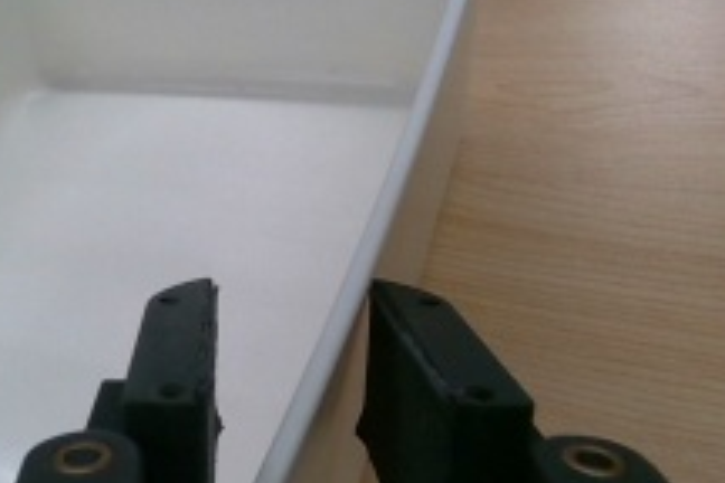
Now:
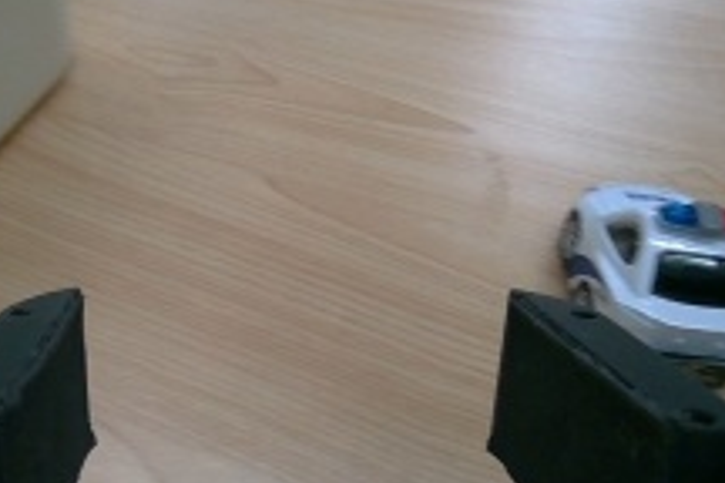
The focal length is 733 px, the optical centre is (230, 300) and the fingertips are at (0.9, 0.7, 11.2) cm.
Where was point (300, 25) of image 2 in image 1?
[685, 24]
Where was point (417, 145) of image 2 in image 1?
out of view
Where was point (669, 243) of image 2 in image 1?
out of view
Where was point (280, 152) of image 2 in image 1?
out of view
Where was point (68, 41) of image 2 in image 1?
[465, 95]
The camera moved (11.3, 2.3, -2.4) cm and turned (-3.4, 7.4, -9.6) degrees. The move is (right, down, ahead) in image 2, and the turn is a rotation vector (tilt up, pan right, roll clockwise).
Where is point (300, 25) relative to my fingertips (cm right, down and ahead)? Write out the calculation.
Match in image 1: (685, 24)
Lens distortion: small
Without the rotation = (685, 24) rotated by (3.4, -7.4, 9.6) degrees = (611, 64)
Disparity in x = 611 − 300 = 311 px
Pixels from centre = 611 − 230 = 381 px
Depth = (focal length × move right − pixels from centre × move ahead) ÷ disparity = (733 × 11.3 − 381 × (-2.4)) ÷ 311 = (8282.9 − (-914.4)) ÷ 311 = 9197.3 ÷ 311 = 29.6 cm
Right of the camera = (x − centre x) × depth ÷ focal length = (300 − 230) × 29.6 ÷ 733 = 2.8 cm
Down from the camera = (y − centre y) × depth ÷ focal length = (25 − 300) × 29.6 ÷ 733 = -11.1 cm
Offset = (right, down, depth) − fingertips = (2.8, -11.1, 29.6) − (0.9, 0.7, 11.2) = (1.9, -11.8, 18.4) cm
Between the fingers? no
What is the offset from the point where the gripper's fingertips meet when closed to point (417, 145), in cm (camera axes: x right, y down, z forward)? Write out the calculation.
Match in image 1: out of view, so can't triangulate
Depth ≈ 24.6 cm
Right of the camera = (x − centre x) × depth ÷ focal length = (417 − 230) × 24.6 ÷ 733 = 6.3 cm
Down from the camera = (y − centre y) × depth ÷ focal length = (145 − 300) × 24.6 ÷ 733 = -5.2 cm
Offset = (right, down, depth) − fingertips = (6.3, -5.2, 24.6) − (0.9, 0.7, 11.2) = (5.4, -5.9, 13.4) cm
Between the fingers? no
